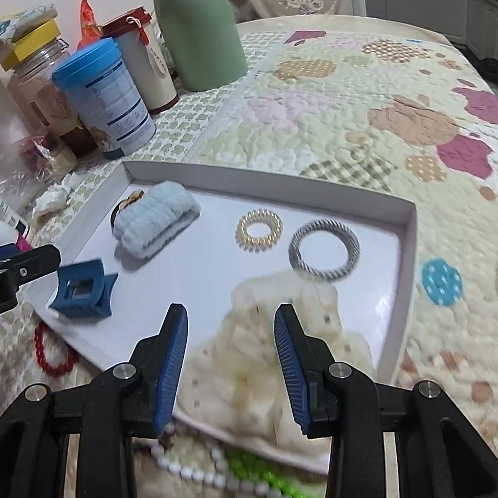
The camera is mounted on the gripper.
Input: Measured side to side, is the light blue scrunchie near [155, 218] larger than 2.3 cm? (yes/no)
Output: yes
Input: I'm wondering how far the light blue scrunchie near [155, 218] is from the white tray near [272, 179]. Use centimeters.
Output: ~11.7 cm
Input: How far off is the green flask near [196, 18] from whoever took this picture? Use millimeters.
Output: ~398 mm
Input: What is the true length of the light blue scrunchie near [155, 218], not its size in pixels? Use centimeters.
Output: ~8.5 cm
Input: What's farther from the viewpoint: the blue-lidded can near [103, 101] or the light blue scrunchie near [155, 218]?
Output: the blue-lidded can
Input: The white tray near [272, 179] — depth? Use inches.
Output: ~11.0 in
